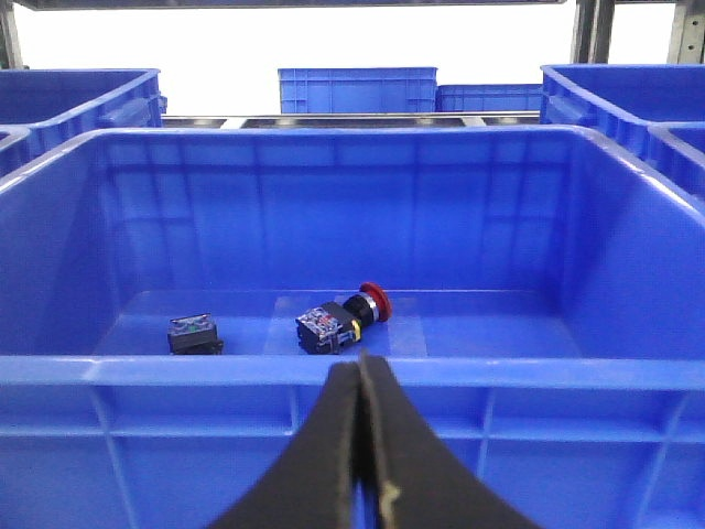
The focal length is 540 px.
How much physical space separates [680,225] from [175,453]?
287 millimetres

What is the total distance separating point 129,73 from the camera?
766 mm

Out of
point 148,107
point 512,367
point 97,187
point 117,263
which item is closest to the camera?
point 512,367

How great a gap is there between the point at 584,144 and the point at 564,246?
9.0cm

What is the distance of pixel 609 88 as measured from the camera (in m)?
0.767

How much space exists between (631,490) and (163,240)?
0.423 m

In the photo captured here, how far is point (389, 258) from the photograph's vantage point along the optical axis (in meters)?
0.515

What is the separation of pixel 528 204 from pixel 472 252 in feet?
0.218

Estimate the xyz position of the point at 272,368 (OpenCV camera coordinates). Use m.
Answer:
(-0.026, 0.040, 0.186)

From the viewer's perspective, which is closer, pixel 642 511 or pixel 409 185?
pixel 642 511

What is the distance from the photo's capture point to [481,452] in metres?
0.199

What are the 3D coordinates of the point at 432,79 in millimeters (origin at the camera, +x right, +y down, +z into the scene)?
(229, -473, 1497)

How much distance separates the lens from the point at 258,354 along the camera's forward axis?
0.451 meters

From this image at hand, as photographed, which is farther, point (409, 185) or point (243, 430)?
point (409, 185)

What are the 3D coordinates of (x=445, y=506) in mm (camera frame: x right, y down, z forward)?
(11, 30, 65)

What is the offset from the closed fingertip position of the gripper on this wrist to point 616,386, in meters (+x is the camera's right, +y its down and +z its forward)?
(0.084, 0.012, 0.062)

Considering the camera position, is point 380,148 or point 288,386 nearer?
point 288,386

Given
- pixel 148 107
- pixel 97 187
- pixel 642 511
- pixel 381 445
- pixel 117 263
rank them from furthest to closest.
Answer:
pixel 148 107
pixel 117 263
pixel 97 187
pixel 642 511
pixel 381 445

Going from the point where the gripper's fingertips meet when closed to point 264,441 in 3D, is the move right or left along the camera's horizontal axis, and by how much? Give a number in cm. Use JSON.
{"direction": "left", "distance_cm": 3.5}

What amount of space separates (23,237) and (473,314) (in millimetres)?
363

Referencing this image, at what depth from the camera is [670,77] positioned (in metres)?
0.759

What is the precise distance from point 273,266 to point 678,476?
37.5cm

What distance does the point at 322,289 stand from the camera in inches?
20.92

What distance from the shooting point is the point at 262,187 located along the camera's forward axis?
484 millimetres

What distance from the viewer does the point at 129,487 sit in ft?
0.708

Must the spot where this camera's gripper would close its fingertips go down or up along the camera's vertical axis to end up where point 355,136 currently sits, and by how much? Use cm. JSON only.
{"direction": "up", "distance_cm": 13.0}

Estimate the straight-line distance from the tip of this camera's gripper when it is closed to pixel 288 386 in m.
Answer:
0.077
